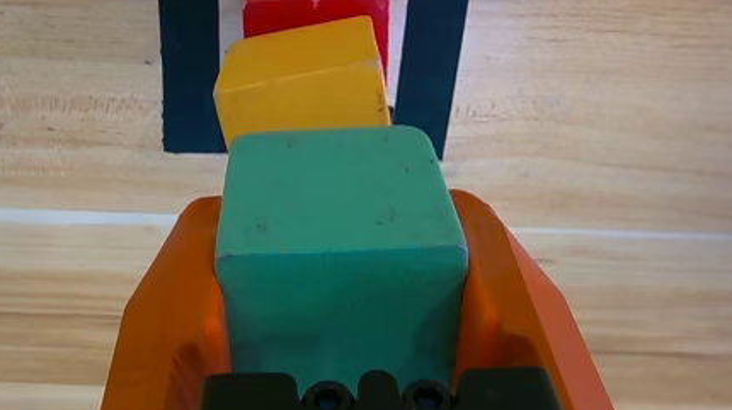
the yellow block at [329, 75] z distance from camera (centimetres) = 14.8
